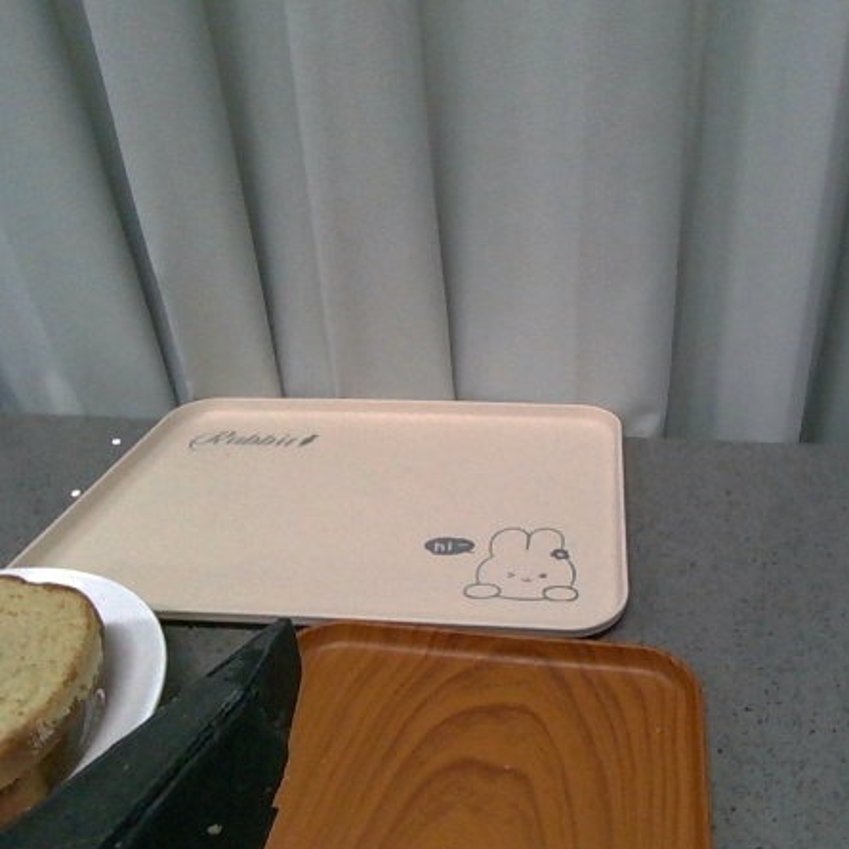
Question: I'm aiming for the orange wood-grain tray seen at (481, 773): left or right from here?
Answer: left

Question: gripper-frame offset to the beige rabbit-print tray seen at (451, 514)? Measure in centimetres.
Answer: left 6.7 cm, down 22.1 cm and forward 36.2 cm

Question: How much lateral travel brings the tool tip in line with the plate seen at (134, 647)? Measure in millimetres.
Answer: left 207 mm

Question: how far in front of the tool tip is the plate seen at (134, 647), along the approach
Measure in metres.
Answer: 0.203 m

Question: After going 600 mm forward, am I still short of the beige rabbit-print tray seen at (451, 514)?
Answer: no

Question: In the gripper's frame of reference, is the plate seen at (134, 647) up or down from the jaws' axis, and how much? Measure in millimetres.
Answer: down 195 mm

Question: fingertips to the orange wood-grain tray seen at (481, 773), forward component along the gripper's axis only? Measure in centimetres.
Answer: 15.3 cm

